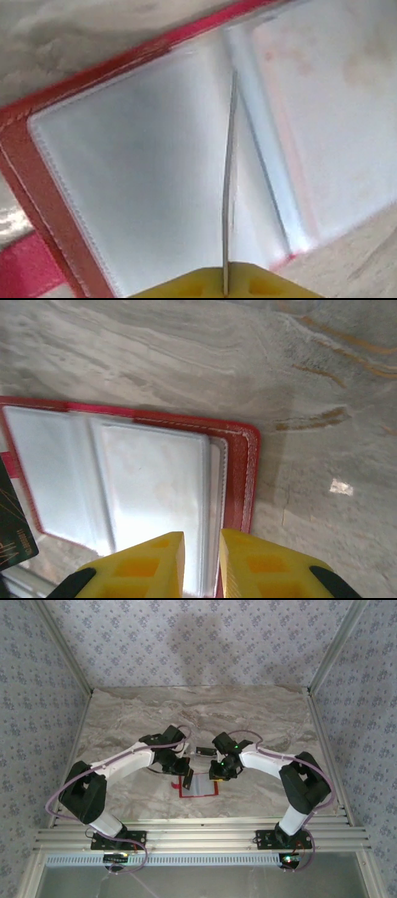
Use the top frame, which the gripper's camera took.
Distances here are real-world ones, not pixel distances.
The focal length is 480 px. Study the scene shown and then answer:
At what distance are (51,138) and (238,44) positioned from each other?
0.062 m

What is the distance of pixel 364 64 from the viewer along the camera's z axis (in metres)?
0.166

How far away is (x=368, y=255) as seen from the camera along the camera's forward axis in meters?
0.217

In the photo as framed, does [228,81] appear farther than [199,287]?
Yes

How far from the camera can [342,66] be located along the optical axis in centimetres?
16.3

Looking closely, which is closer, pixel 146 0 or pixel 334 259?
pixel 146 0

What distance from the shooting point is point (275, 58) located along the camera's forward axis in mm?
152

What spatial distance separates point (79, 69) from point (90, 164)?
28mm

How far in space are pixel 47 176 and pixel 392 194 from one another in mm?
133

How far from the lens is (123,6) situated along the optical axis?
0.137 meters

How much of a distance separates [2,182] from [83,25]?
52 mm

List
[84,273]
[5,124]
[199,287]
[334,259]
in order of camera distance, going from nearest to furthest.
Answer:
[199,287], [5,124], [84,273], [334,259]

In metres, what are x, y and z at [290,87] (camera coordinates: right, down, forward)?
(0.031, -0.021, 0.158)

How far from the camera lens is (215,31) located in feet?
0.477

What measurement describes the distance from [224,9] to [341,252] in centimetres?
12.1

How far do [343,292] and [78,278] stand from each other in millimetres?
124

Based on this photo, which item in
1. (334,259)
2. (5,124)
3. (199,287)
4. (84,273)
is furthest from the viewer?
(334,259)

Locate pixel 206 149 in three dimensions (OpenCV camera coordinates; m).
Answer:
(0.003, 0.000, 0.155)

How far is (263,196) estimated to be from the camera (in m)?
0.170

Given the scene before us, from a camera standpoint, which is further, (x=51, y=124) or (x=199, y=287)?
(x=51, y=124)

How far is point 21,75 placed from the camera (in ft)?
0.437

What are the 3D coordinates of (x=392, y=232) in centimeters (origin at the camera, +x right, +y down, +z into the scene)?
(8.9, 3.8, 21.8)

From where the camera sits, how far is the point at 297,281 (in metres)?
0.205
